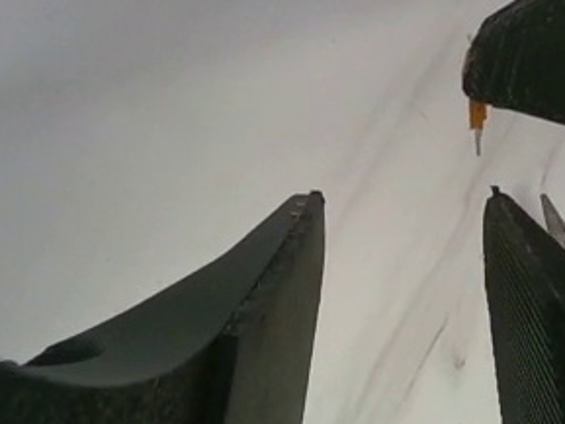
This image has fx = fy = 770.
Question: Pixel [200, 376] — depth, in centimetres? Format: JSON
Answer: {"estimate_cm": 7.3}

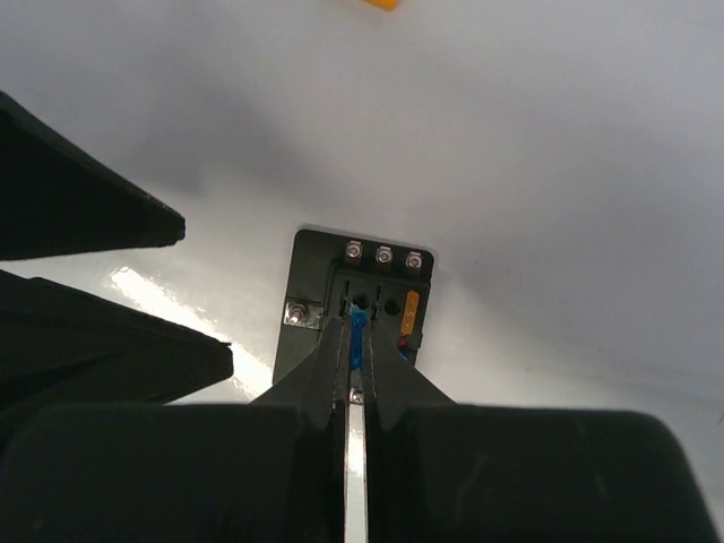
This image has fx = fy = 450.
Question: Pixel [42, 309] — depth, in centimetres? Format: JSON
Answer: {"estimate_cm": 9.2}

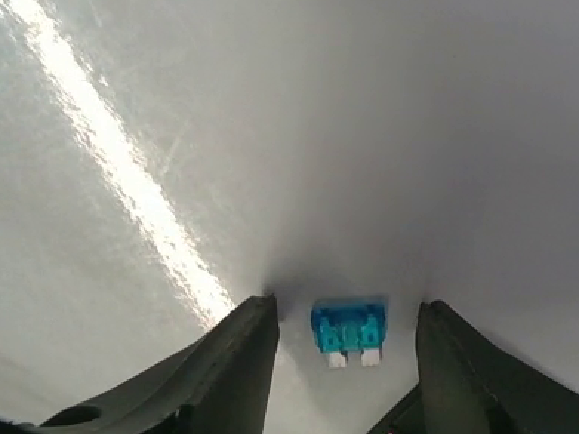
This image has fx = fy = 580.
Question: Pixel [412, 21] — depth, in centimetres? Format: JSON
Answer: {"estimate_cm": 12.0}

